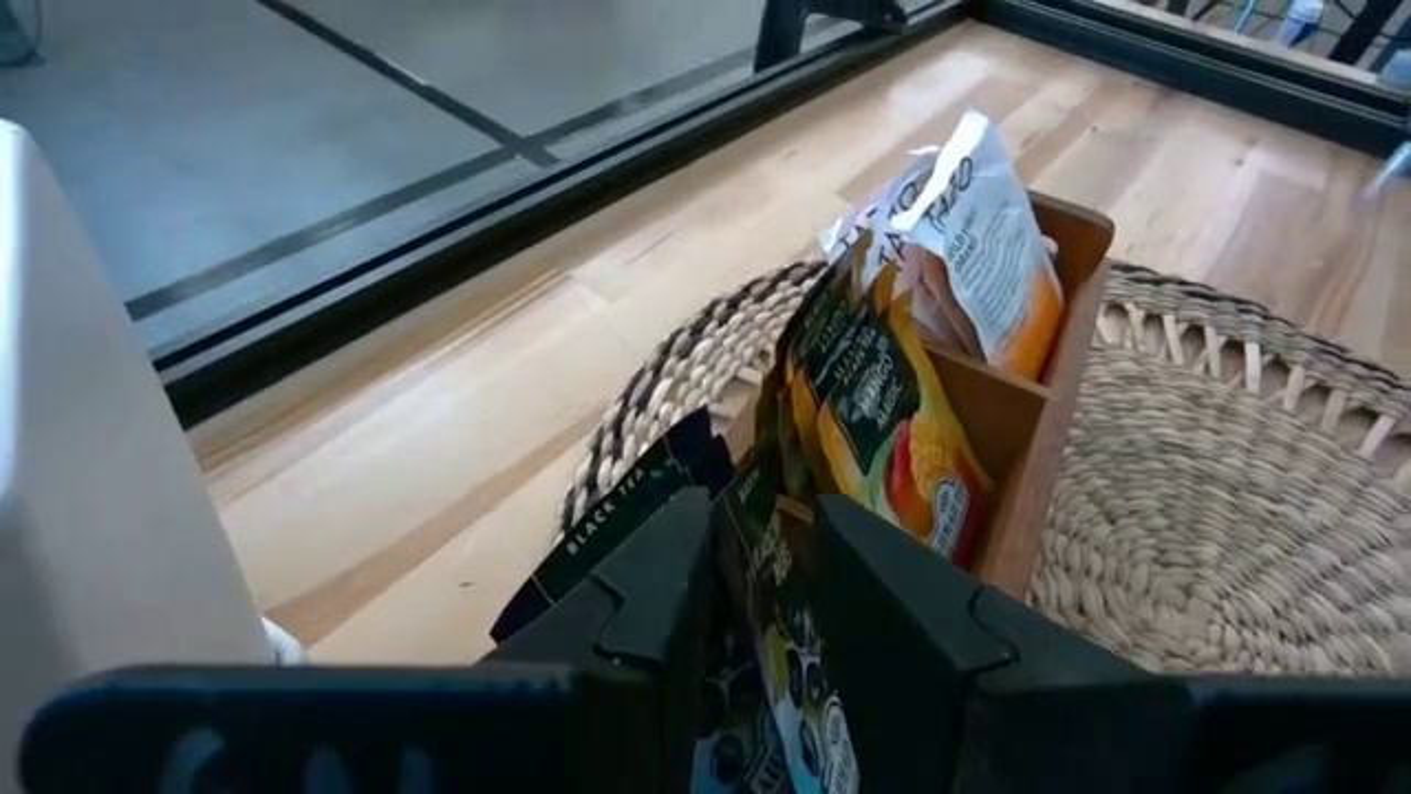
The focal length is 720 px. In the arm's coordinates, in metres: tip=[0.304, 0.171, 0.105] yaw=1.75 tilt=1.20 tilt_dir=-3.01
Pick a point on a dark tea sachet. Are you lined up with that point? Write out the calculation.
Dark tea sachet: at (770, 629)
Going straight down, the gripper lands at: (754, 624)
Offset right in the picture ≈ 0.003 m
Offset up in the picture ≈ 0.000 m
Picture right, in the arm's axes = (cos(yaw), sin(yaw)) = (cos(1.75), sin(1.75)) = (-0.178, 0.984)
Picture up, in the arm's axes = (-sin(yaw), cos(yaw)) = (-0.984, -0.178)
Move = offset right × picture right + offset up × picture up = 0.003 × (-0.178, 0.984) + 0.000 × (-0.984, -0.178) = (-0.001, 0.003) m
New position = tip + move = (0.304, 0.171) + (-0.001, 0.003) = (0.303, 0.174) m
Length of the move = √((-0.001)² + 0.003²) = 0.003 m
Lined up (within 0.02 m)? 0.003 < 0.02, so yes
